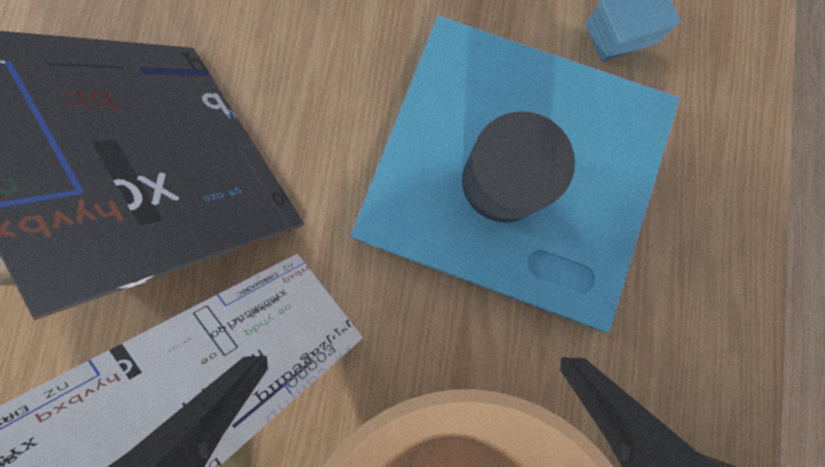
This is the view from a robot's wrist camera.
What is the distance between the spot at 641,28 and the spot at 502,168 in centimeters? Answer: 12.2
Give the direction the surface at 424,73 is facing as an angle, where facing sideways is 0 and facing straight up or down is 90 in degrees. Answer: 90
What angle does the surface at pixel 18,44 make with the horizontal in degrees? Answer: 45
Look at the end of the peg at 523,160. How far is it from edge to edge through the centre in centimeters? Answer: 4.5
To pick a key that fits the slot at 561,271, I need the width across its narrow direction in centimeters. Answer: 1.4
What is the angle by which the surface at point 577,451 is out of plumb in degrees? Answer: 22
